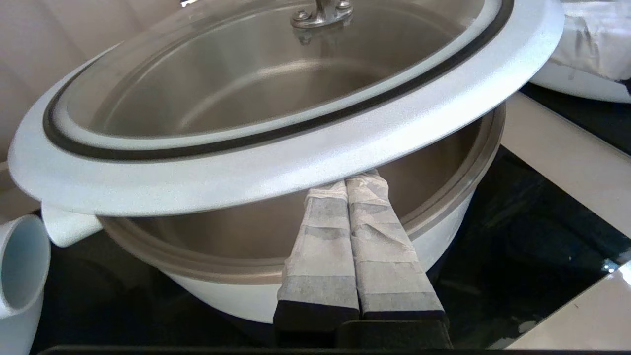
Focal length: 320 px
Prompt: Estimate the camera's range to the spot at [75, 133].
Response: 16.1 centimetres.

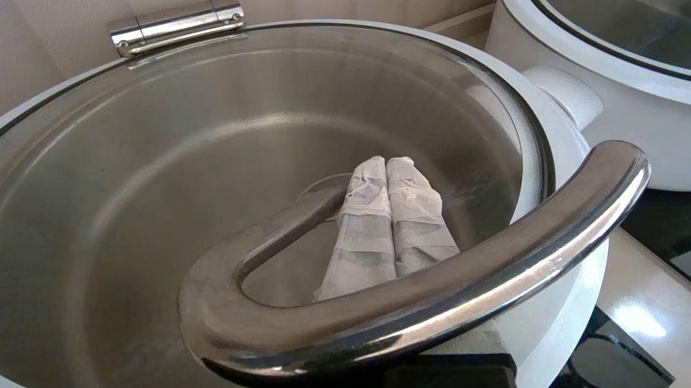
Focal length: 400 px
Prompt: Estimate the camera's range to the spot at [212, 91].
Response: 35.4 centimetres.

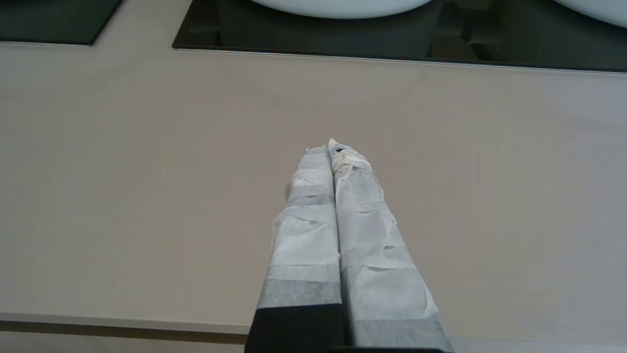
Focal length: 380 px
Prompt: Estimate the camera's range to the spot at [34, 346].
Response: 20.0 centimetres.

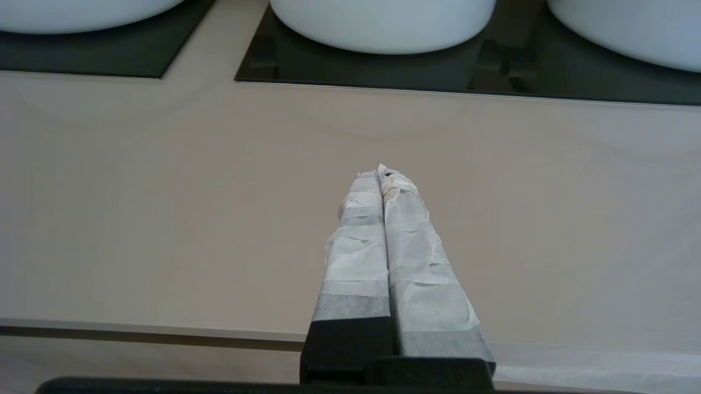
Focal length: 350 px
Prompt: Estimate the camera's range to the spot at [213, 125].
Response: 32.7 centimetres.

